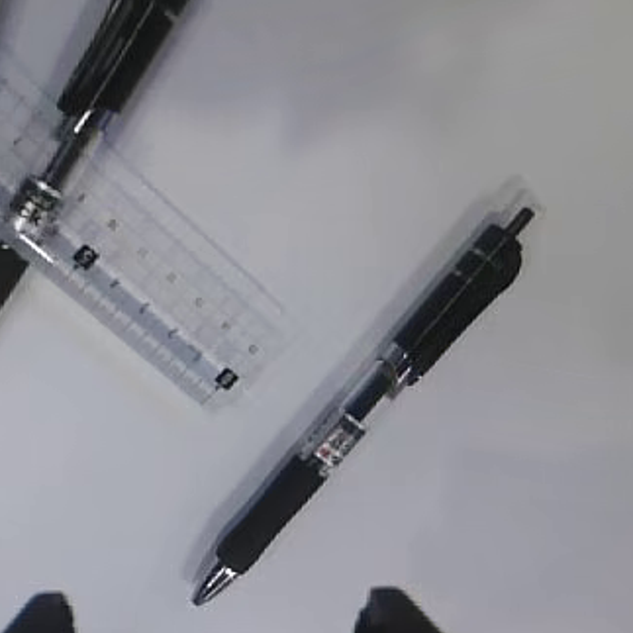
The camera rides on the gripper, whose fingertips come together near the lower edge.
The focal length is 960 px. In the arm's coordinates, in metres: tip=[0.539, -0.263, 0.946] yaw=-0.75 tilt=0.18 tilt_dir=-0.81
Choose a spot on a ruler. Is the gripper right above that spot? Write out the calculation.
Ruler: at (163, 314)
Spot straight below the gripper: (99, 282)
Offset right in the image ~ 0.017 m
Offset up in the image ~ -0.010 m
Image right, in the arm's axes = (cos(yaw), sin(yaw)) = (cos(-0.75), sin(-0.75)) = (0.732, -0.682)
Image up, in the arm's axes = (-sin(yaw), cos(yaw)) = (0.682, 0.732)
Move = offset right * image right + offset up * image up = 0.017 * (0.732, -0.682) + (-0.010) * (0.682, 0.732) = (0.006, -0.019) m
Goal = tip + move = (0.539, -0.263) + (0.006, -0.019) = (0.545, -0.282) m
Distance to move = sqrt(0.006**2 + (-0.019)**2) = 0.01992 m
Lined up (within 0.02 m)? 0.01992 < 0.02, so yes
